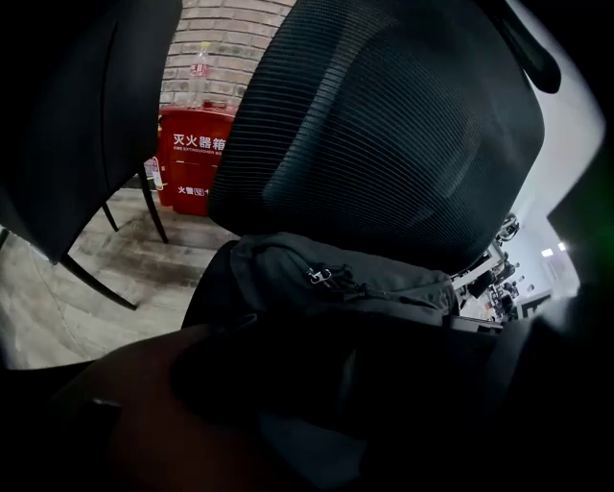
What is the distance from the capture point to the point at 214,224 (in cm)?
68.7

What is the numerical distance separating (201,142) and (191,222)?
0.408 metres

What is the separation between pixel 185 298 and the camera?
44.7 centimetres

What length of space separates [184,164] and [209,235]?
346 millimetres

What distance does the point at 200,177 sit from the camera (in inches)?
20.17

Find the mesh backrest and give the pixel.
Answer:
(384, 126)

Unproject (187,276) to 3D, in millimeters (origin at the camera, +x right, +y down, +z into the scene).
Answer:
(-495, 130, 495)

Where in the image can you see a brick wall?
(225, 34)

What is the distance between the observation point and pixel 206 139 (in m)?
0.400

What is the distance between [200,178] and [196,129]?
0.210 m

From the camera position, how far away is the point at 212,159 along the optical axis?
1.525ft

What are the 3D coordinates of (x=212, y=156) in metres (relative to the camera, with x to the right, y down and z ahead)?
(-0.369, -0.349, 0.456)

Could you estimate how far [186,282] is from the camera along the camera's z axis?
479 mm

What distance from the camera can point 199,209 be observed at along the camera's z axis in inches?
25.15

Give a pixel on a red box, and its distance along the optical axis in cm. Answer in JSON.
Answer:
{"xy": [193, 159], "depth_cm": 44.3}

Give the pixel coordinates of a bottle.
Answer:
(200, 62)

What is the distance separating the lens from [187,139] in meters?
0.377
